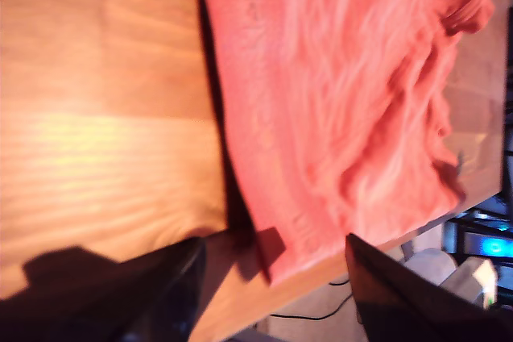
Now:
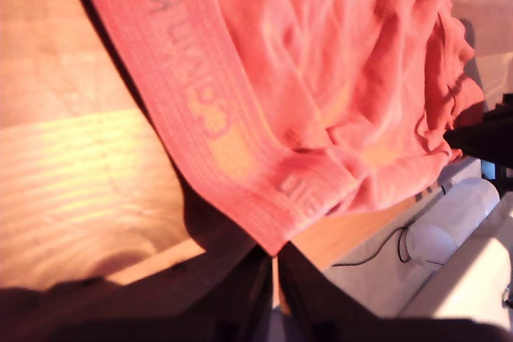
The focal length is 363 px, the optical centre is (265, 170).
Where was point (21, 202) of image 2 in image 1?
[149, 176]
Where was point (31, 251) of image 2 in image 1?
[147, 213]
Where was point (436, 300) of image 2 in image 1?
hidden
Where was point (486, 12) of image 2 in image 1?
[467, 97]
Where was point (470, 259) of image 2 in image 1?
hidden
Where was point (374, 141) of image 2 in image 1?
[377, 184]
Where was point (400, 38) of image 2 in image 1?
[405, 107]
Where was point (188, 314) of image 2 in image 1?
on the gripper
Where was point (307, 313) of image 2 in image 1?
on the gripper
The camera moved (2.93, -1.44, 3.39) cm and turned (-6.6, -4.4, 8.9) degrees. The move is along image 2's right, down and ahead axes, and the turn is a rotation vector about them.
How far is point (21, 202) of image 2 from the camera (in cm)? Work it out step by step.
Same point in image 1: (149, 176)
Lens distortion: small
Without the rotation = (149, 176) rotated by (6.6, 4.4, -8.9) degrees = (178, 150)
Shift in x = 178 - 21 = 157 px
Pixels from centre = 178 - 265 = -87 px
Depth = (focal length * move right - pixels from centre * move ahead) / shift = (363 * 2.93 - (-87) * 3.39) / 157 = (1063.59 - (-294.93)) / 157 = 1358.52 / 157 = 8.7 cm
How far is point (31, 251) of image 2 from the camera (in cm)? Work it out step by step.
Same point in image 1: (147, 213)
Lens distortion: small
Without the rotation = (147, 213) rotated by (6.6, 4.4, -8.9) degrees = (183, 186)
Shift in x = 183 - 31 = 152 px
Pixels from centre = 183 - 265 = -82 px
Depth = (focal length * move right - pixels from centre * move ahead) / shift = (363 * 2.93 - (-82) * 3.39) / 152 = (1063.59 - (-277.98)) / 152 = 1341.57 / 152 = 8.8 cm
